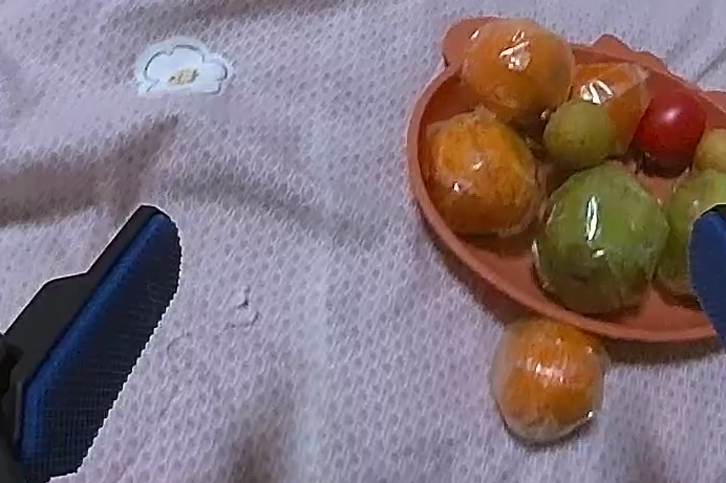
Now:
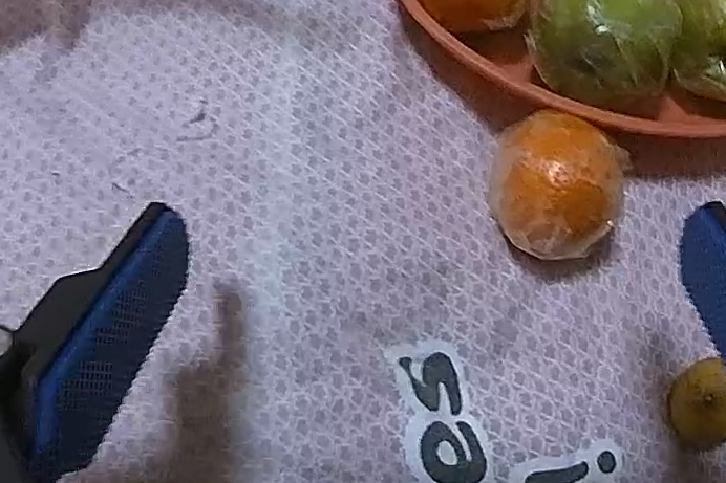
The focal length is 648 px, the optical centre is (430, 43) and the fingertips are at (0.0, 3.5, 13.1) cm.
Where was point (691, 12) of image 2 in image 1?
[677, 225]
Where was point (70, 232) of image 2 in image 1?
[135, 404]
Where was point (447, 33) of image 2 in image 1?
[462, 244]
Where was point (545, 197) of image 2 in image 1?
[538, 397]
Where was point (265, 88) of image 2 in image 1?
[301, 280]
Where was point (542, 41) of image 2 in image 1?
[545, 254]
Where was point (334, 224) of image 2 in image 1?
[362, 408]
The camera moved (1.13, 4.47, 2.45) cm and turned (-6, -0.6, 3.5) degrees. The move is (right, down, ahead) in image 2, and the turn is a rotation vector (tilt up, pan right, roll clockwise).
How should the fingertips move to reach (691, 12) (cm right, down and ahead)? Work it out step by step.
Match in image 1: (677, 225)
Lens distortion: too large to triangulate
Depth by eye ~ 18.5 cm
Right of the camera ~ 7.9 cm
Down from the camera ~ -0.9 cm
From the fingertips = (right, down, depth) - fingertips = (7.9, -0.9, 18.5) - (0.0, 3.5, 13.1) = (7.9, -4.4, 5.4) cm
Between the fingers? no
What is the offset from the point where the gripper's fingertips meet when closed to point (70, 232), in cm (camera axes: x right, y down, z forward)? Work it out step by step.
Match in image 1: (135, 404)
Lens distortion: noticeable, but triangulation still works here
Without the rotation = (135, 404) rotated by (6, 0.6, -3.5) degrees = (177, 334)
Parallax in x = 177 - 70 = 107 px
Pixels from centre = 177 - 430 = -253 px
Depth = (focal length * move right - pixels from centre * move ahead) / parallax = (648 * 1.13 - (-253) * 2.45) / 107 = (732.24 - (-619.85)) / 107 = 1352.09 / 107 = 12.6 cm
Right of the camera ~ -8.2 cm
Down from the camera ~ 4.3 cm
From the fingertips = (right, down, depth) - fingertips = (-8.2, 4.3, 12.6) - (0.0, 3.5, 13.1) = (-8.2, 0.8, -0.5) cm
Between the fingers? no
